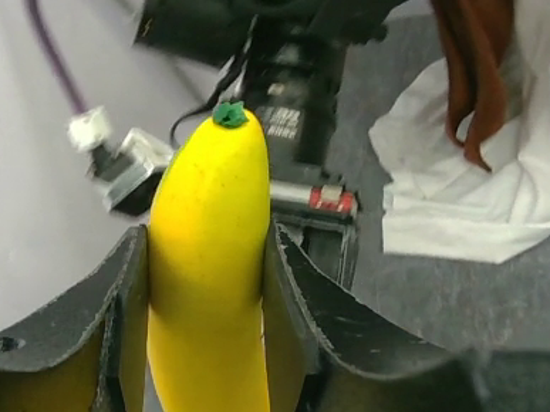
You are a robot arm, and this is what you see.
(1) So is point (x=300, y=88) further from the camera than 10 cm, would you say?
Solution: Yes
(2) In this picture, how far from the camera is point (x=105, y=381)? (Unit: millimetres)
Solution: 82
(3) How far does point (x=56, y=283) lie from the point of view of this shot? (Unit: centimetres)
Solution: 66.8
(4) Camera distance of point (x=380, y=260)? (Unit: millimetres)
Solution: 633
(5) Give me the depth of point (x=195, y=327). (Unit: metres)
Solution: 0.133
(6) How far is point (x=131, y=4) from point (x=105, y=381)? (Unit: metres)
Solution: 0.680
